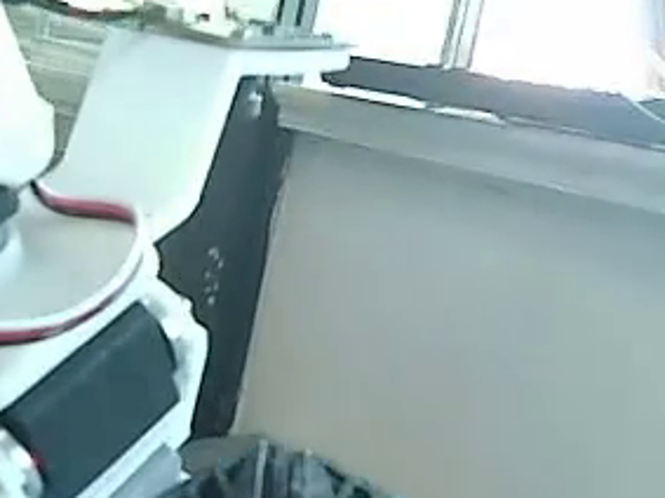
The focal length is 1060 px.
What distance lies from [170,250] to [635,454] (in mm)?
372

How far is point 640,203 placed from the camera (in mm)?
537

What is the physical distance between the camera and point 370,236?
72.0 cm

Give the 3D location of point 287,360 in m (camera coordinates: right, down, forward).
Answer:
(-0.033, 0.082, 0.779)

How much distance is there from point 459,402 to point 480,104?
183 millimetres

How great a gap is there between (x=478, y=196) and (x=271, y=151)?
0.199m

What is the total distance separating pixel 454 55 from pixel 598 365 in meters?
0.396

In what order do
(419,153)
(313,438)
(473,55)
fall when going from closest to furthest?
1. (419,153)
2. (313,438)
3. (473,55)

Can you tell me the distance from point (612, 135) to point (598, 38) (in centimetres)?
48.2

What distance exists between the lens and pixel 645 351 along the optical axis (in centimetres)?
55.4

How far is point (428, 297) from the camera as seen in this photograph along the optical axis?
2.217 ft

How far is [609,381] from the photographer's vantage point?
0.569 m

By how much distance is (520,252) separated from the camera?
24.48 inches

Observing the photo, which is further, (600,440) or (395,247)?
(395,247)

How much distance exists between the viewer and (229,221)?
2.591ft

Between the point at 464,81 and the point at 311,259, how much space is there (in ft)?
0.659

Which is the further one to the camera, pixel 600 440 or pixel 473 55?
pixel 473 55

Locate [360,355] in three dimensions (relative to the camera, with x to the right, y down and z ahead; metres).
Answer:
(0.019, 0.073, 0.719)

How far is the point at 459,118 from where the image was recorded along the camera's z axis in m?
0.633

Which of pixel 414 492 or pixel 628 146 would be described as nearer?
pixel 628 146

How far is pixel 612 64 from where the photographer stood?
3.318ft

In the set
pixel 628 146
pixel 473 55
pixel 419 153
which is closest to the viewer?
pixel 628 146

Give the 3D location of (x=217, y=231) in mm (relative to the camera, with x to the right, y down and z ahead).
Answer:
(-85, -13, 788)
